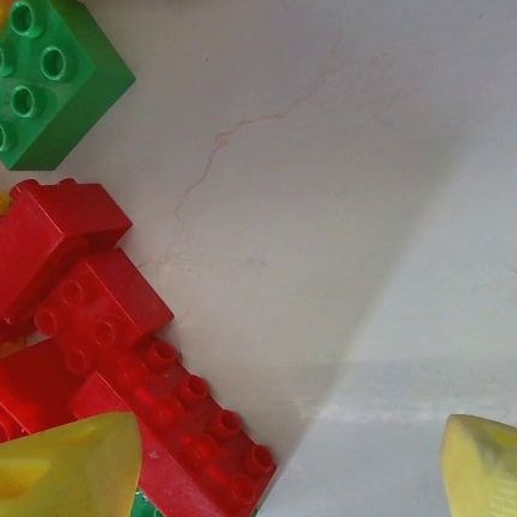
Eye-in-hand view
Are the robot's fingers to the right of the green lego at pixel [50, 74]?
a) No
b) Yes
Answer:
b
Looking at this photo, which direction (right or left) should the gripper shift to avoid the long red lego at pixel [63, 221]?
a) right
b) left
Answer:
a
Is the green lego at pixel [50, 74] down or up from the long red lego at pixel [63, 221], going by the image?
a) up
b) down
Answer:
a
